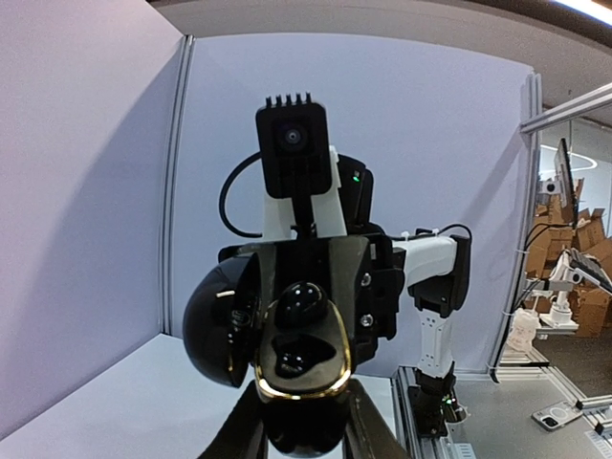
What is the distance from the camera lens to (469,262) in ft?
1.530

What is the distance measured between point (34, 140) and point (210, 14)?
2597 mm

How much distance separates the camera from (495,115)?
75.7 cm

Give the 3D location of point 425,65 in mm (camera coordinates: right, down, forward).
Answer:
(334, -437, 777)

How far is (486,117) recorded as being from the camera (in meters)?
0.763

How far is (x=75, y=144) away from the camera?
53.8 cm

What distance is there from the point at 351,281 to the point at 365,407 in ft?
0.206

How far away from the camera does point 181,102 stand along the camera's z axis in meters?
0.898

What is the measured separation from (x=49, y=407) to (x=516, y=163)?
51.20 inches

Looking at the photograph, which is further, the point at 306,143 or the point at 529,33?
the point at 529,33

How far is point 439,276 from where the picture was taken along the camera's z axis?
473 millimetres

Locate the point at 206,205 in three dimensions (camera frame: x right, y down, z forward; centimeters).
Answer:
(-28.4, -5.8, 92.1)

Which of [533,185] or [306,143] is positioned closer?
[306,143]

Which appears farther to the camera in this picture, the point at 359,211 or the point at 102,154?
the point at 102,154

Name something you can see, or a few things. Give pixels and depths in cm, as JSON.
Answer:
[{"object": "case", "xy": [300, 383], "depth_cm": 6.4}]

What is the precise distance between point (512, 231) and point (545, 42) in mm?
2673

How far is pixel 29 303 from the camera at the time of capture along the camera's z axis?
1.474 ft

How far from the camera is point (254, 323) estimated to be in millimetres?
84
